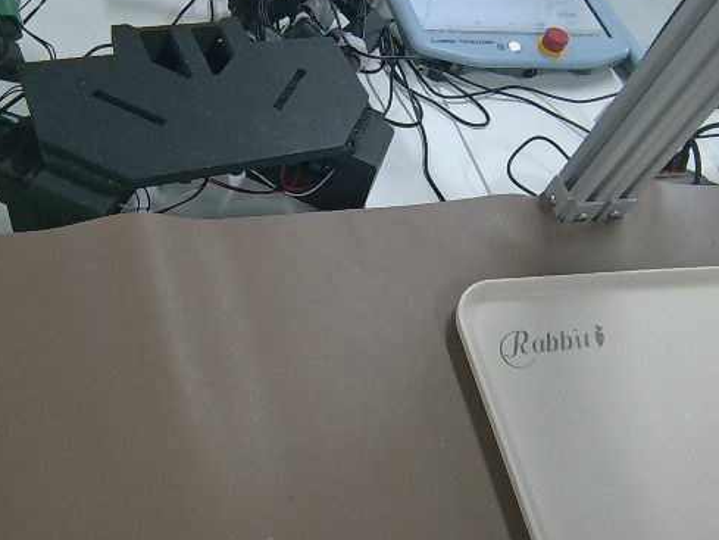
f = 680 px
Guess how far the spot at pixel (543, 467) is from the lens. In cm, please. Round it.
Estimated at 42 cm.
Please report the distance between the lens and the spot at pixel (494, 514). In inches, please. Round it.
I'd say 15 in.
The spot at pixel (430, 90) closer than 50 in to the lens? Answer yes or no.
Yes.
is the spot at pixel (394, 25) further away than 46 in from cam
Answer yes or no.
No.
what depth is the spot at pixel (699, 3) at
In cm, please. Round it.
Depth: 40 cm.
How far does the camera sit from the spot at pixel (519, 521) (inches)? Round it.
Maybe 15 in.
